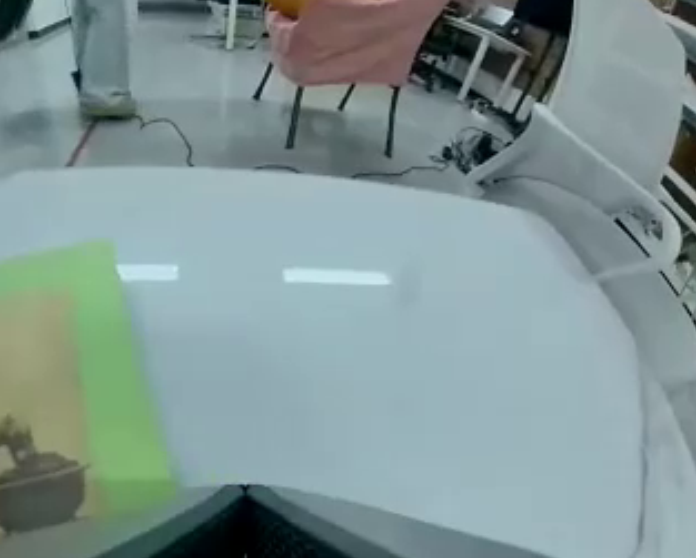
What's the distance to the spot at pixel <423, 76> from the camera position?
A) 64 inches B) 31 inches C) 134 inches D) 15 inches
C

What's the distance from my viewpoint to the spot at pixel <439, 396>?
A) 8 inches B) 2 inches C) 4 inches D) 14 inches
A

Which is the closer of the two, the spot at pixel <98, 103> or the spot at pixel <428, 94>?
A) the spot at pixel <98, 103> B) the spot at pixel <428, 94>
A

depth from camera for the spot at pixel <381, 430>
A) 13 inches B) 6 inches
B

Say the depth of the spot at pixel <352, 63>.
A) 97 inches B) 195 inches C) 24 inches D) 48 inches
D

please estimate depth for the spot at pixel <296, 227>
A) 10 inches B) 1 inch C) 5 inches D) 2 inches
A

